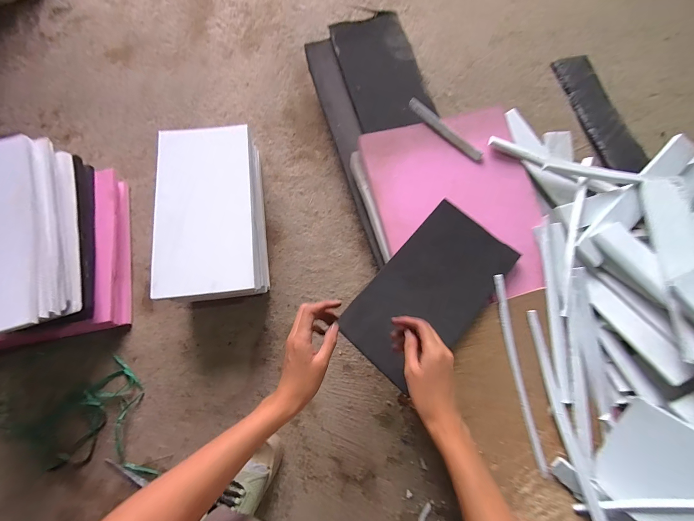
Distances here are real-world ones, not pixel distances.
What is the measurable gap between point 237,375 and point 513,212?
21.91 inches

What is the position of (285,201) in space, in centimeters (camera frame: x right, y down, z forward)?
(-12.4, -11.8, 62.7)

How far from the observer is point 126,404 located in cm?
53.1

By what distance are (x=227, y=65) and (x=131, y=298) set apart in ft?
1.773

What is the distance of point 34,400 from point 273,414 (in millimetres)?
480

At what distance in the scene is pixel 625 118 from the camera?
657mm

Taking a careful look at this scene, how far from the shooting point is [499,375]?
0.466 metres

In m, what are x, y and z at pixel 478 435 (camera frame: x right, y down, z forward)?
(0.190, 0.252, 0.448)

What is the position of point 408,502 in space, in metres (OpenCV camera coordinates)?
(0.102, 0.400, 0.516)

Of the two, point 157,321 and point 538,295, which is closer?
point 538,295

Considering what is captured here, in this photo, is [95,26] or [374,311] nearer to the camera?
[374,311]

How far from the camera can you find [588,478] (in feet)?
1.391

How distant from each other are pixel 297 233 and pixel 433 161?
283 millimetres

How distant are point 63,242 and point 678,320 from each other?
89.8cm

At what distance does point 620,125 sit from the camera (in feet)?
2.061

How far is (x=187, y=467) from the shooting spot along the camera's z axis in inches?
11.76

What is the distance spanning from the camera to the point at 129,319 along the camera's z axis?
1.887ft

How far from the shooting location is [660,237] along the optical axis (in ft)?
1.570

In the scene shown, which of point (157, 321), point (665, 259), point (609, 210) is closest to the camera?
point (665, 259)

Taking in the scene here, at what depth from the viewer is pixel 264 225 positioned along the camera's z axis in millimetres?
599

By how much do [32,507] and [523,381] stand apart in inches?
32.04

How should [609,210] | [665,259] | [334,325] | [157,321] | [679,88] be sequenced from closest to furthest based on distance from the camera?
[334,325] < [665,259] < [609,210] < [157,321] < [679,88]
